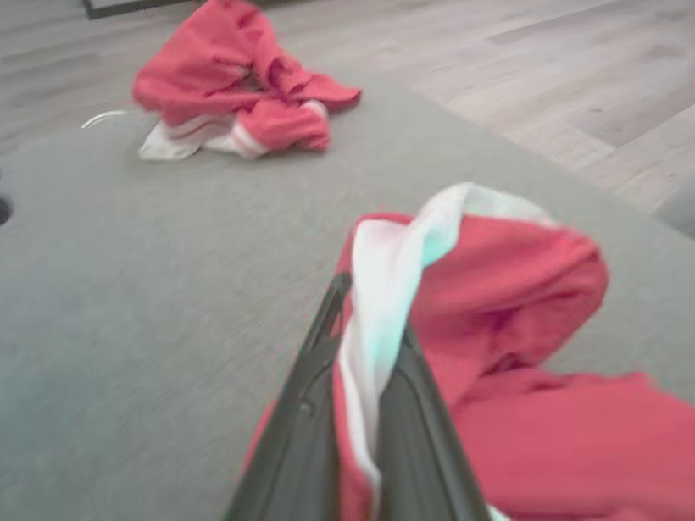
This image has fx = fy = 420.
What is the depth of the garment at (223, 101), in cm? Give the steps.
Actual size ≈ 12.8 cm
Opposite edges: (160, 51), (282, 148)
Apparent size = √((282 - 160)² + (148 - 51)²) = 156 px
Distance from the camera = focal length · actual size / apparent size = 420 · 12.8 / 156 = 34.5 cm
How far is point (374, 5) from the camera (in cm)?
186.9
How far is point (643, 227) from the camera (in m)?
0.31
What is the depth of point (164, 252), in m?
0.28
